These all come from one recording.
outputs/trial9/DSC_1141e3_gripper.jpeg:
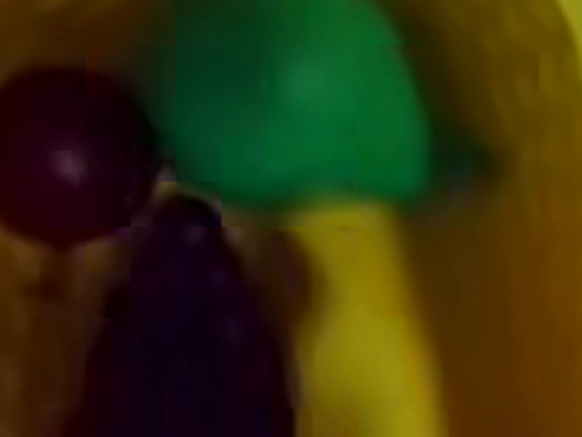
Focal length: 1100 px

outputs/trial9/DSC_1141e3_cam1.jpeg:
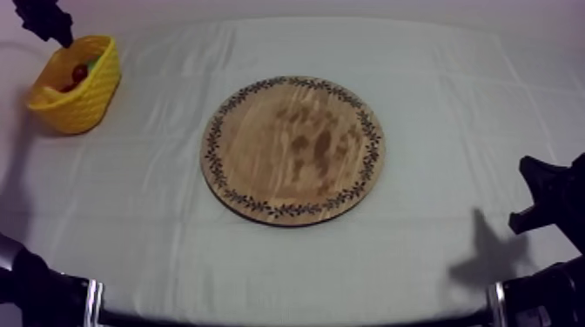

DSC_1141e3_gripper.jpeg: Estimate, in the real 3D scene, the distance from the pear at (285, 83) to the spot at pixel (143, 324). 81 millimetres
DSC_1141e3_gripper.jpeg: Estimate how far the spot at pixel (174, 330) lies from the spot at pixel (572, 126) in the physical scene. 117 millimetres
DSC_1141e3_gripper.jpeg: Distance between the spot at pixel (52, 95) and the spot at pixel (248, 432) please 103 millimetres
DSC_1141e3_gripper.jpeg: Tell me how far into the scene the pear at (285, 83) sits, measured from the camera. 250 millimetres
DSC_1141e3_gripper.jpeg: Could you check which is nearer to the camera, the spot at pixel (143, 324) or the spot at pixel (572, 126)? the spot at pixel (572, 126)
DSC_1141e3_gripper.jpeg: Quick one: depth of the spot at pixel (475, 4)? 246 millimetres
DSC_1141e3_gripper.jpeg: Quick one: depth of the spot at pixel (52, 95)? 282 millimetres
